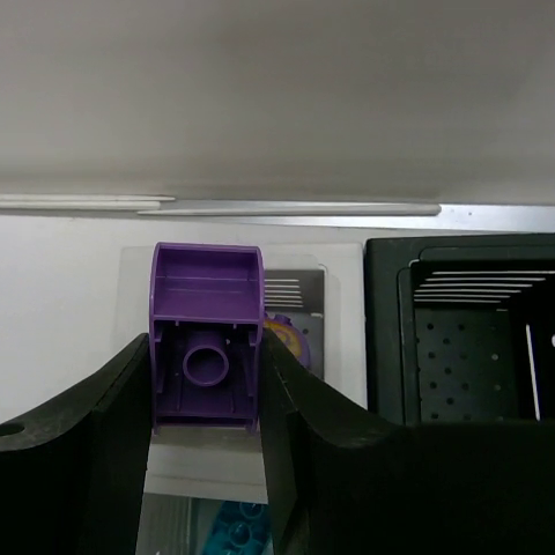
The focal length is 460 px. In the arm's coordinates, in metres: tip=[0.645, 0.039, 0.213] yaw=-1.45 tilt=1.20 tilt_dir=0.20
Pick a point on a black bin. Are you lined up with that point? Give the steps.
Black bin: at (479, 320)
Going straight down, the gripper lands at: (207, 339)
Gap right in the picture ≈ 0.133 m
Gap up in the picture ≈ 0.032 m
Picture right, in the arm's axes = (cos(yaw), sin(yaw)) = (cos(-1.45), sin(-1.45)) = (0.121, -0.993)
Picture up, in the arm's axes = (-sin(yaw), cos(yaw)) = (0.993, 0.121)
Move = gap right × picture right + gap up × picture up = 0.133 × (0.121, -0.993) + 0.032 × (0.993, 0.121) = (0.048, -0.128) m
Target = tip + move = (0.645, 0.039) + (0.048, -0.128) = (0.693, -0.089) m
Length of the move = √(0.048² + (-0.128)²) = 0.137 m
Lined up (within 0.02 m)? 0.137 ≥ 0.02, so no
